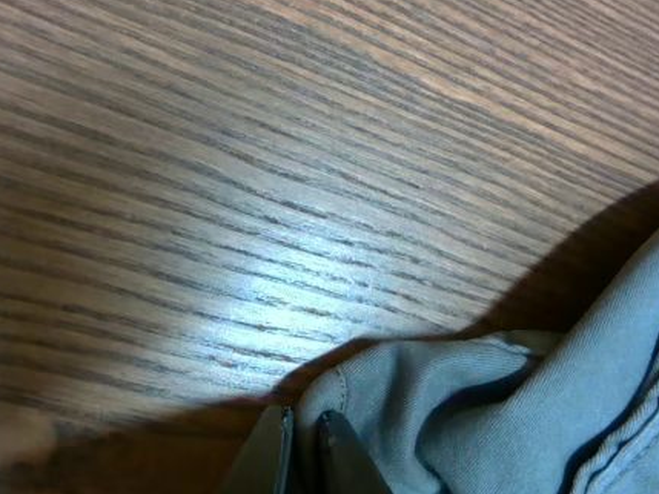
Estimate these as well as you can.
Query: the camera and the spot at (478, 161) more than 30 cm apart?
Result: no
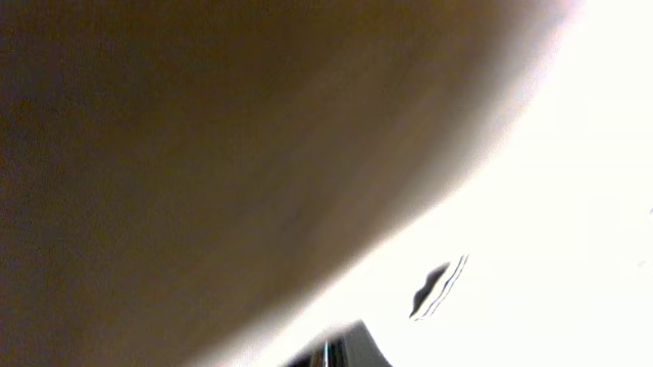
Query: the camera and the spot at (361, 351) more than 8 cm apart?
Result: no
